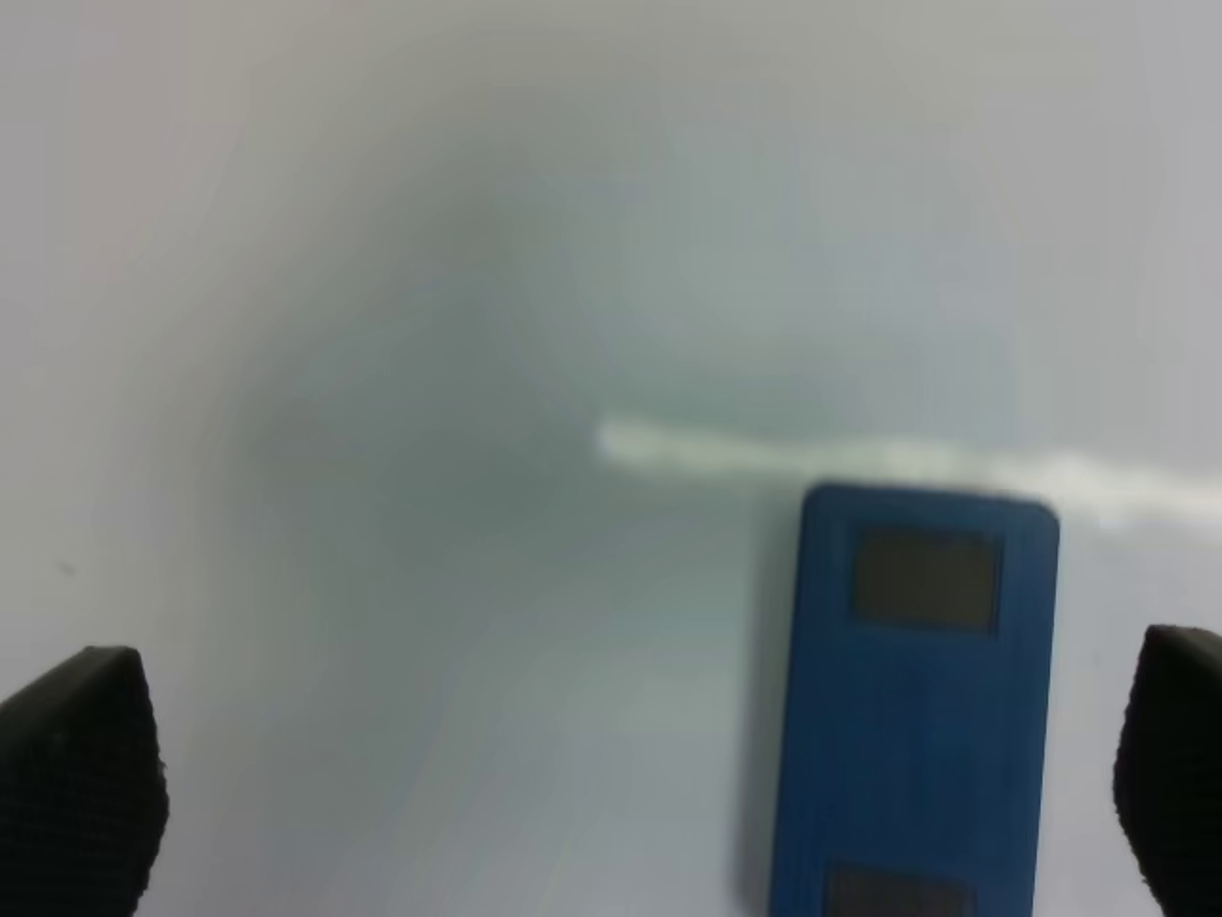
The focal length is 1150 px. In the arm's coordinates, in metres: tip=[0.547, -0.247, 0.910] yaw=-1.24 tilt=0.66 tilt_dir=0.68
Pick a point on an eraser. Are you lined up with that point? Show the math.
Eraser: at (915, 709)
Where the gripper would land if lowered vertically: (792, 740)
Gap right in the picture ≈ 0.027 m
Gap up in the picture ≈ 0.007 m
Picture right, in the arm's axes = (cos(yaw), sin(yaw)) = (cos(-1.24), sin(-1.24)) = (0.325, -0.946)
Picture up, in the arm's axes = (-sin(yaw), cos(yaw)) = (0.946, 0.325)
Move = gap right × picture right + gap up × picture up = 0.027 × (0.325, -0.946) + 0.007 × (0.946, 0.325) = (0.015, -0.023) m
Goal = tip + move = (0.547, -0.247) + (0.015, -0.023) = (0.562, -0.270) m
Length of the move = √(0.015² + (-0.023)²) = 0.027 m
Lined up (within 0.02 m)? 0.027 ≥ 0.02, so no
